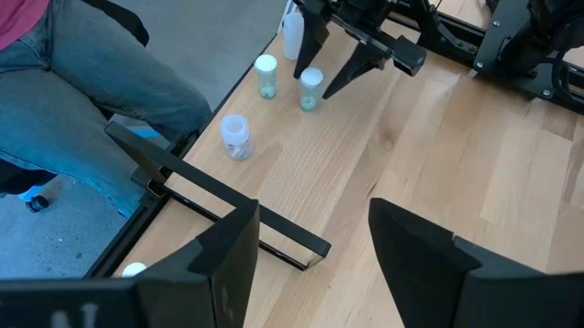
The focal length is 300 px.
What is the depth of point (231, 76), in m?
1.48
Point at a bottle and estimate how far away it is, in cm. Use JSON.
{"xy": [235, 135], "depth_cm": 32.3}
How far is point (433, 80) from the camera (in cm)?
49.3
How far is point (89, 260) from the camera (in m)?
1.11
